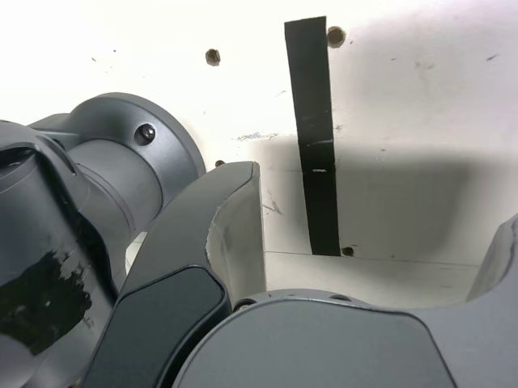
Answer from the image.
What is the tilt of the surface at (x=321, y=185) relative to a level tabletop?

0°

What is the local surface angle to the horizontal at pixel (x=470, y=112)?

0°

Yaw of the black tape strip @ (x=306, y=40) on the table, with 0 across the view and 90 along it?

80°

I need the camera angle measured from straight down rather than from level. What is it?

37°

